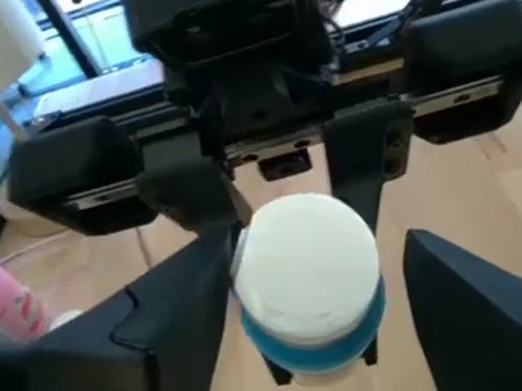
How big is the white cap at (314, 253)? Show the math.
Physical span ≈ 2.7 cm
Edges: (273, 336), (340, 202)
Span in pixels = √((340 - 273)² + (336 - 202)²) = 150 px
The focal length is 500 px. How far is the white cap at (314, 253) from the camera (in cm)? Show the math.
Depth = focal length × physical span / span in pixels = 500 × 2.7 / 150 = 9.0 cm
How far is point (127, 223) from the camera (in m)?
0.208
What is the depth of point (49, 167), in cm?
17.0
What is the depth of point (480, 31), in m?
0.157
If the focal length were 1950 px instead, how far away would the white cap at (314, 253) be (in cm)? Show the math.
Depth = focal length × physical span / span in pixels = 1950 × 2.7 / 150 = 35.1 cm
